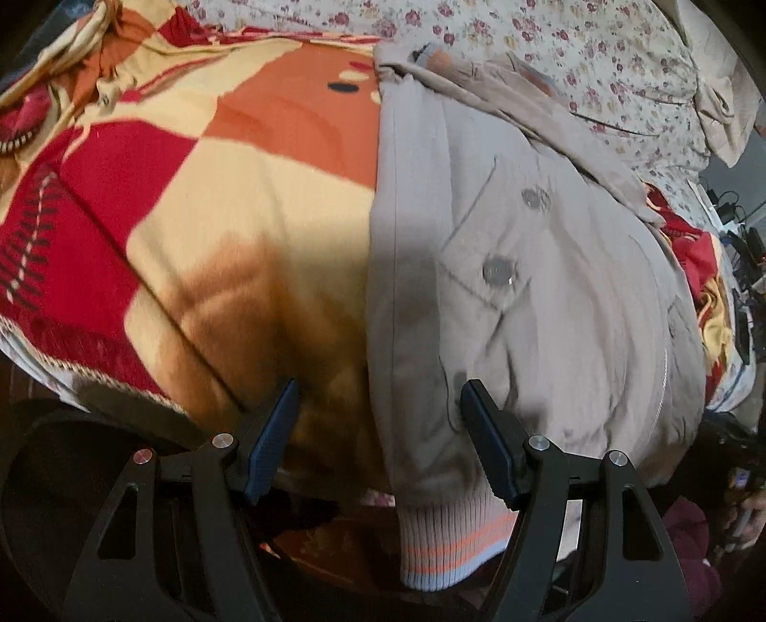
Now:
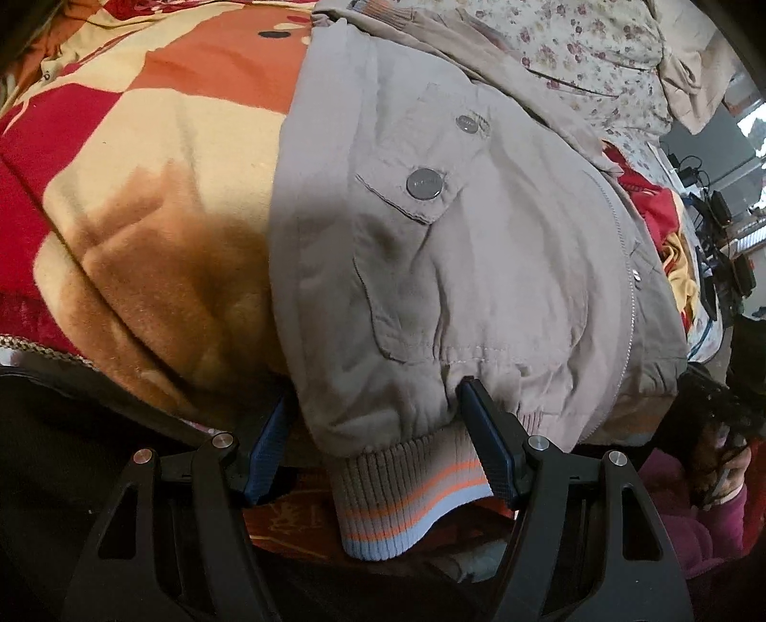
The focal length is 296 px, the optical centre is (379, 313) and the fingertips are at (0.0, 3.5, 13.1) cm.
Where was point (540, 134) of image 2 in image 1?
[593, 201]
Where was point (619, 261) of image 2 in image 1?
[656, 326]
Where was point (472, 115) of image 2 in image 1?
[535, 189]
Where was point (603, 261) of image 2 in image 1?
[642, 329]
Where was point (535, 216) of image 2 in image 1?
[588, 292]
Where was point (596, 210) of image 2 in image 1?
[641, 280]
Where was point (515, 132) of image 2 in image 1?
[571, 204]
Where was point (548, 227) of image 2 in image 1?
[598, 300]
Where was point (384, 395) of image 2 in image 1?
[453, 460]
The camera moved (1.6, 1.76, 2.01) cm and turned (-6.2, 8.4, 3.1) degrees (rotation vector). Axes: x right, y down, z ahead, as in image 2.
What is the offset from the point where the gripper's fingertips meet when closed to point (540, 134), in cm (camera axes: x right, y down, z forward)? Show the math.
Same point in image 1: (593, 201)
Lens distortion: too large to triangulate
Estimated depth ~ 16.2 cm
Right of the camera ~ 11.7 cm
Down from the camera ~ -13.1 cm
Offset = (right, down, depth) - fingertips = (11.7, -13.1, 16.2) - (0.0, 3.5, 13.1) = (11.7, -16.6, 3.1) cm
Would closing now pinch that exact spot? no
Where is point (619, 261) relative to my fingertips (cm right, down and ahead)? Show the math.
Same point in image 1: (656, 326)
Lens distortion: too large to triangulate
Estimated depth ~ 14.1 cm
Right of the camera ~ 15.4 cm
Down from the camera ~ -3.3 cm
Offset = (right, down, depth) - fingertips = (15.4, -3.3, 14.1) - (0.0, 3.5, 13.1) = (15.4, -6.8, 1.0) cm
Would closing now pinch that exact spot? no
